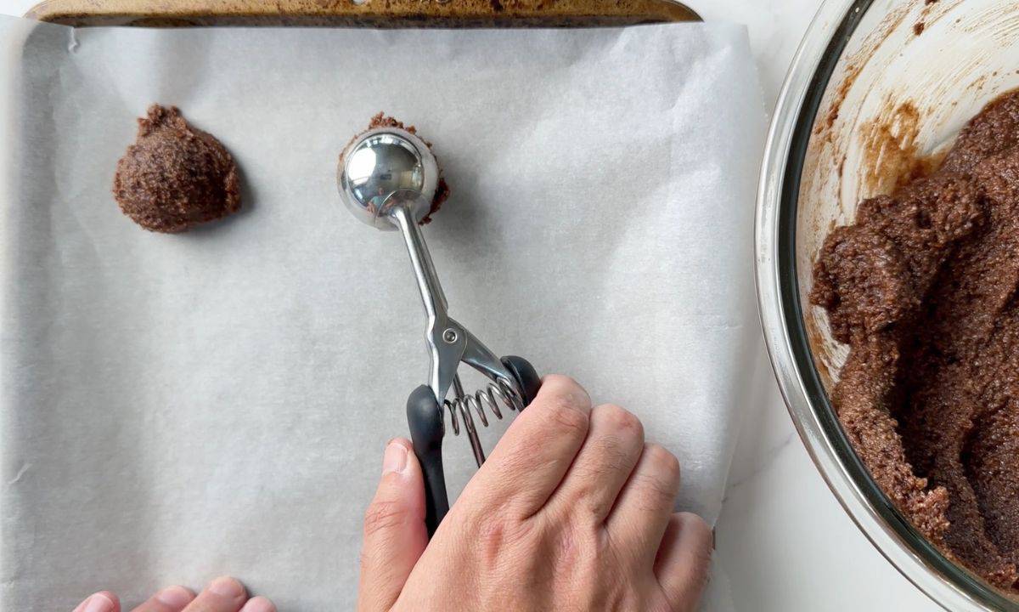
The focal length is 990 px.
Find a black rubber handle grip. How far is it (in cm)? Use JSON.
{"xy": [429, 452], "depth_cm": 36.1}
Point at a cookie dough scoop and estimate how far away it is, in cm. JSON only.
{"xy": [402, 206], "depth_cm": 39.5}
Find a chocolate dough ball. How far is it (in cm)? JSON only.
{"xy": [174, 174], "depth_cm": 39.3}
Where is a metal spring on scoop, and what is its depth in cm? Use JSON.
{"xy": [480, 408], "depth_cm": 36.4}
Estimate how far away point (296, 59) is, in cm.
40.8
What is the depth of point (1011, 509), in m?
0.36
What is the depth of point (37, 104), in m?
0.41
